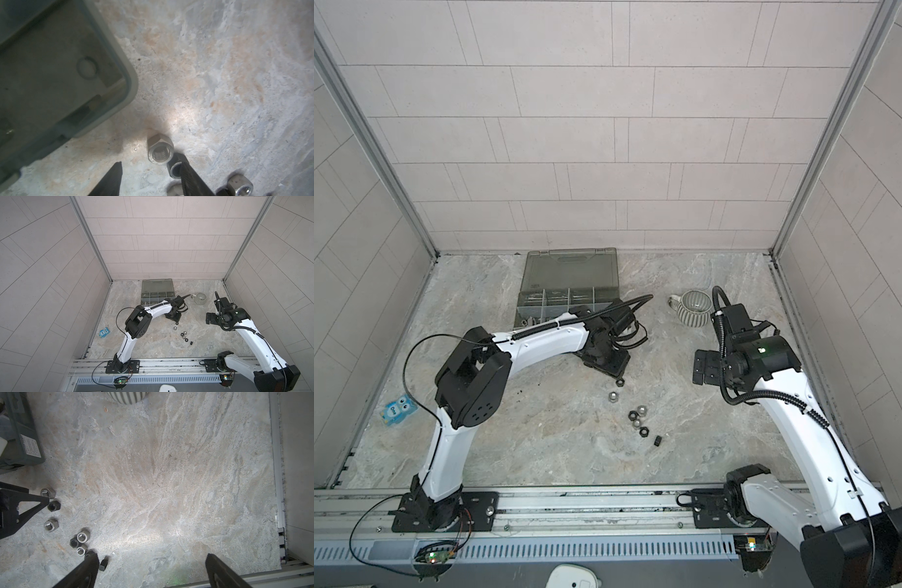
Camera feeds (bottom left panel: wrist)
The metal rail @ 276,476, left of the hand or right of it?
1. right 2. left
1. right
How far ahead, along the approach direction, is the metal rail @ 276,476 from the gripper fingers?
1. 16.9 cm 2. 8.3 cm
1. 16.9 cm
